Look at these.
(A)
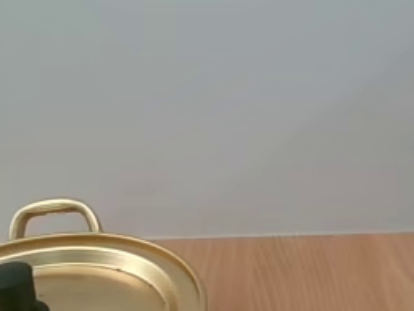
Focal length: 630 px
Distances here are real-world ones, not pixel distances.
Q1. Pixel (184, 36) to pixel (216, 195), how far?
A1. roughly 12.3 centimeters

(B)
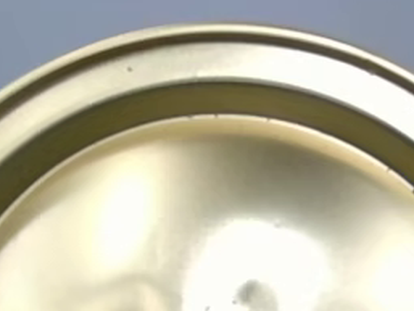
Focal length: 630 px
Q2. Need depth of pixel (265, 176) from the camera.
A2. Pixel (265, 176) sits about 16.1 centimeters away.

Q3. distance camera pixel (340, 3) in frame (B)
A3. Looks like 42.0 centimeters.

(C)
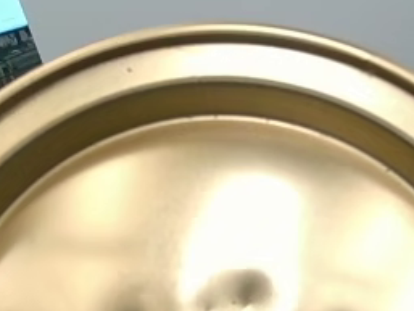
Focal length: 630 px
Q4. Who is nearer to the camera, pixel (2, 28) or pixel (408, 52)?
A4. Pixel (408, 52) is nearer the lens.

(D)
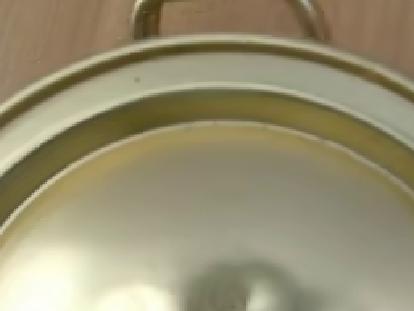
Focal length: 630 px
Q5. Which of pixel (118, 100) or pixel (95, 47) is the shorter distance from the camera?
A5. Pixel (118, 100) is closer.

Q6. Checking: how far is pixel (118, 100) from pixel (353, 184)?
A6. The distance is about 6.3 centimeters.

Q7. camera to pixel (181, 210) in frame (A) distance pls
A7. It's roughly 50.1 centimeters from the lens.

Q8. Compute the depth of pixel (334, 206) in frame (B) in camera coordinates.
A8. 15.6 centimeters or so.

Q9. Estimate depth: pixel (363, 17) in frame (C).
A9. The camera is 49.8 centimeters from pixel (363, 17) in frame (C).

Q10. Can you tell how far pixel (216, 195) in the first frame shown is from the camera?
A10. Somewhere near 49.3 centimeters.

